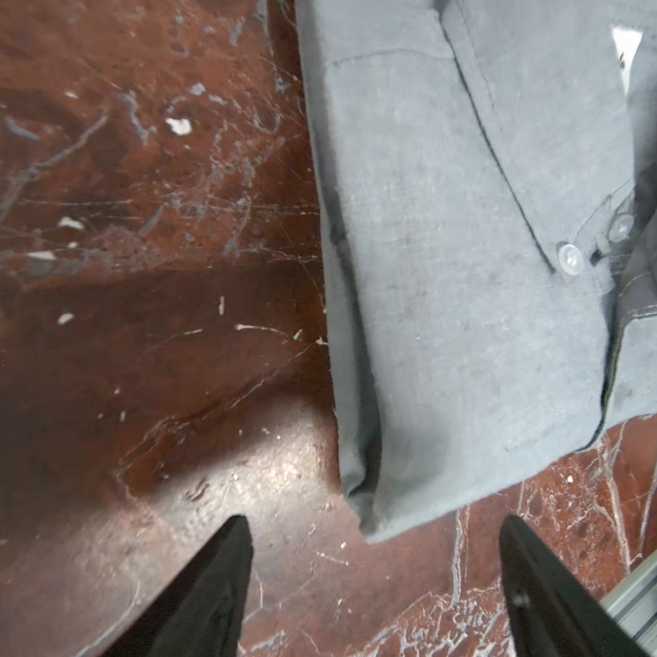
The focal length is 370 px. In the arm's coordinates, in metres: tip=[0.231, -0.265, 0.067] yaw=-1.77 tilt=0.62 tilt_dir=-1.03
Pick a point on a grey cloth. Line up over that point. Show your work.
Grey cloth: at (486, 149)
Spot straight below the gripper: (305, 457)
Offset right in the image ≈ 0.049 m
Offset up in the image ≈ 0.104 m
Image right, in the arm's axes = (cos(yaw), sin(yaw)) = (cos(-1.77), sin(-1.77)) = (-0.198, -0.980)
Image up, in the arm's axes = (-sin(yaw), cos(yaw)) = (0.980, -0.198)
Move = offset right × image right + offset up × image up = 0.049 × (-0.198, -0.980) + 0.104 × (0.980, -0.198) = (0.092, -0.069) m
New position = tip + move = (0.231, -0.265) + (0.092, -0.069) = (0.323, -0.334) m
Distance to move = √(0.092² + (-0.069)²) = 0.115 m
Already lined up (within 0.02 m)? 0.115 ≥ 0.02, so no
